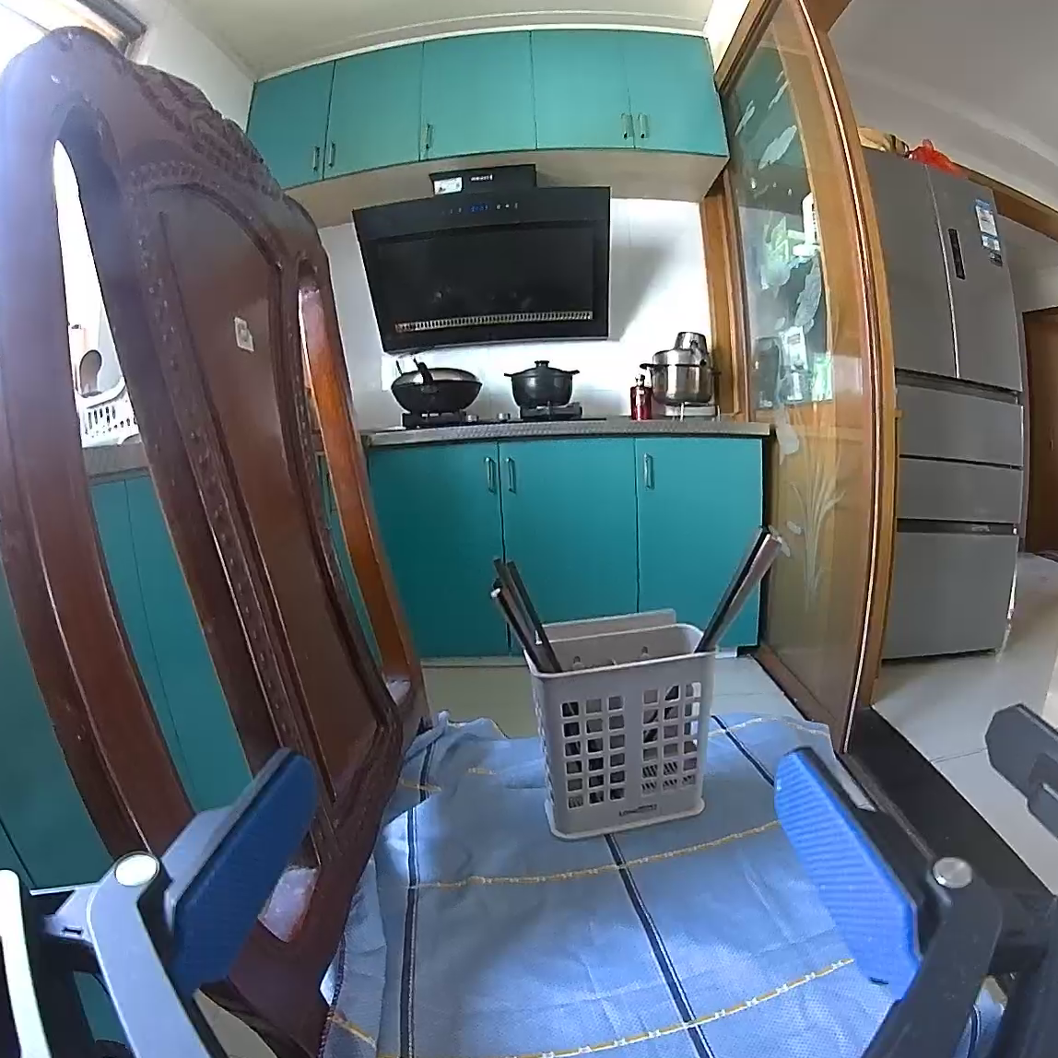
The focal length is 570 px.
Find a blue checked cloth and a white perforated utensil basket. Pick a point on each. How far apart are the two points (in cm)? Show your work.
Blue checked cloth: at (626, 1013), depth ≈ 27.0 cm
White perforated utensil basket: at (626, 713), depth ≈ 42.1 cm
Offset across the image ≈ 16.2 cm
Depth offset = 42.1 − 27.0 = 15.1 cm
Straight-line distance = √(offset across the image² + depth offset²) = √(16.2² + 15.1²) = 22.1 cm
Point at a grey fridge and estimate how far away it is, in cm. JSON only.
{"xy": [959, 368], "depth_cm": 142.4}
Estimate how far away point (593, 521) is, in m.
1.765
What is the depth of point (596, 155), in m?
1.553
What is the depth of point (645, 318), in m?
2.086
